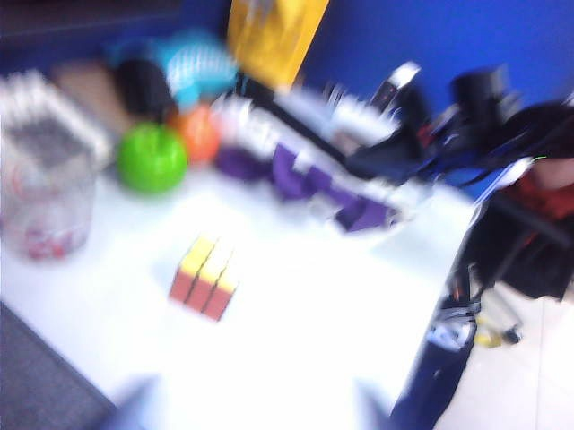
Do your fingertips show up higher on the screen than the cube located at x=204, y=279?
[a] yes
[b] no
b
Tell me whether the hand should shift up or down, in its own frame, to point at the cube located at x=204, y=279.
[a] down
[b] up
a
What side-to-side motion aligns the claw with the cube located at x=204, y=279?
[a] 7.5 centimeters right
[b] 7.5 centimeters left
b
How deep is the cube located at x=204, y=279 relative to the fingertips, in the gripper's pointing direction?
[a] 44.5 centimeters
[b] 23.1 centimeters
b
